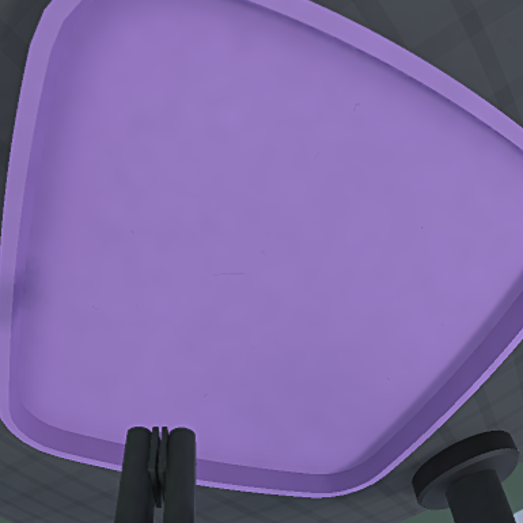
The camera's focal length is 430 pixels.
the tray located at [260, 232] side relative to gripper (left/right) ... right
side offset from the jaws to point [116, 333] (mm; use signs: + is right) ... -27
